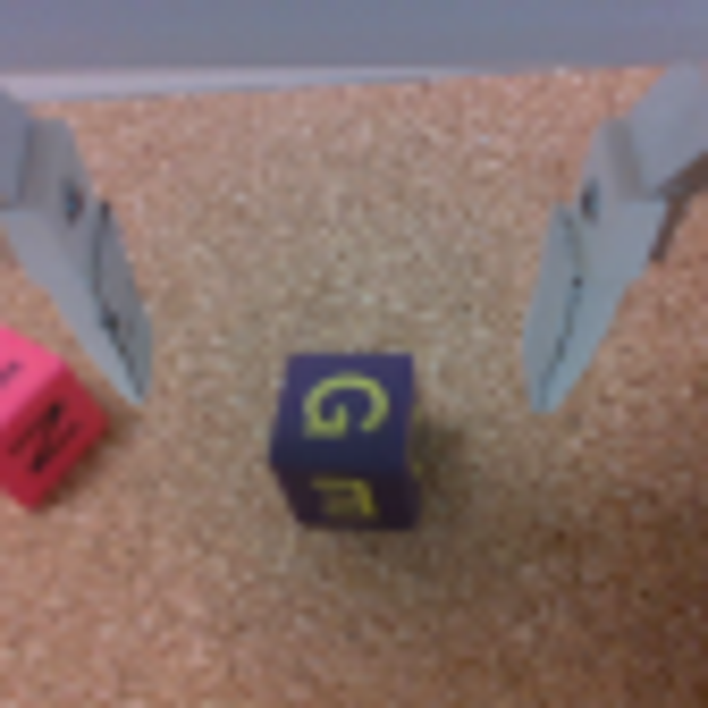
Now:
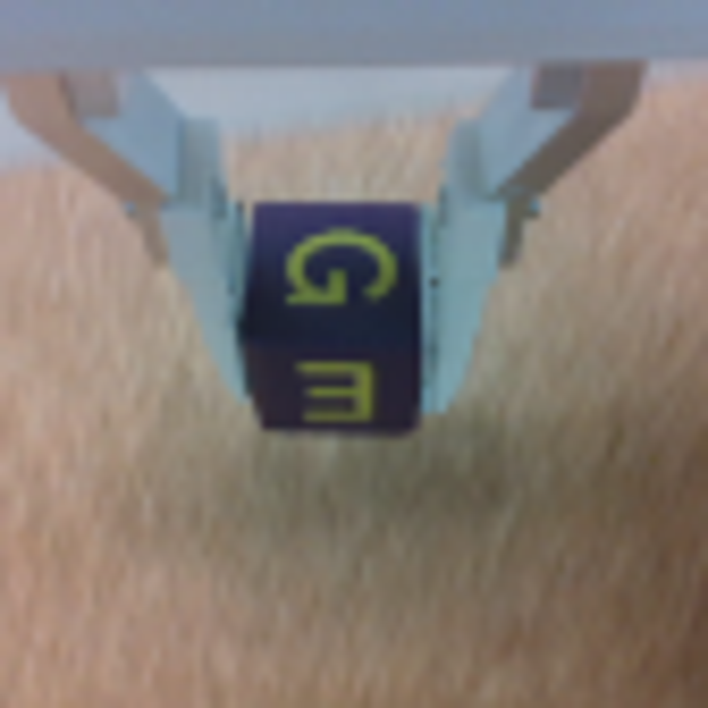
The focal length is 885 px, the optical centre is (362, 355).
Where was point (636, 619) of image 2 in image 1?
[669, 551]
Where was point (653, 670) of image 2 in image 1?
[672, 596]
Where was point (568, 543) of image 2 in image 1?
[624, 476]
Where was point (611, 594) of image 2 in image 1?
[652, 525]
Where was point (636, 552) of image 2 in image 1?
[686, 494]
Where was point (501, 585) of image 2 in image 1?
[553, 501]
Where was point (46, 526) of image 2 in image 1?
[195, 389]
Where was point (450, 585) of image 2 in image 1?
[509, 493]
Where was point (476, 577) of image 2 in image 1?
[533, 490]
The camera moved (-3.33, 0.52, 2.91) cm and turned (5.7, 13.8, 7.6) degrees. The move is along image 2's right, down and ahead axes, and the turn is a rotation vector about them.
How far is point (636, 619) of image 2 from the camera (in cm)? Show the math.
Same point in image 1: (669, 551)
Lens distortion: small
Without the rotation = (669, 551) rotated by (-5.7, -13.8, -7.6) degrees = (477, 605)
Shift in x = 477 - 636 = -159 px
Pixels from centre = 477 - 362 = 115 px
Depth = (focal length × move right - pixels from centre × move ahead) / shift = (885 × (-3.33) - 115 × 2.91) / (-159) = (-2947.05 - 334.65) / (-159) = -3281.7 / (-159) = 20.6 cm
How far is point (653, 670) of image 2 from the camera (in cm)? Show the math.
Same point in image 1: (672, 596)
Lens distortion: small
Without the rotation = (672, 596) rotated by (-5.7, -13.8, -7.6) degrees = (487, 648)
Shift in x = 487 - 653 = -166 px
Pixels from centre = 487 - 362 = 125 px
Depth = (focal length × move right - pixels from centre × move ahead) / shift = (885 × (-3.33) - 125 × 2.91) / (-166) = (-2947.05 - 363.75) / (-166) = -3310.8 / (-166) = 19.9 cm
